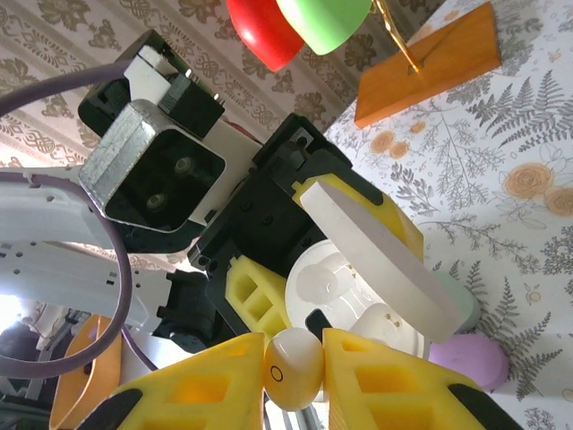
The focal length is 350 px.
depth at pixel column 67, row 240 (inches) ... 11
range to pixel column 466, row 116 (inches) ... 17
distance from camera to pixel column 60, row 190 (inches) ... 11
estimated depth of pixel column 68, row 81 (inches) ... 6
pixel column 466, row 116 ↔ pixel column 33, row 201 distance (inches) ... 18
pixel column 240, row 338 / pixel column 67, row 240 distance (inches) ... 10
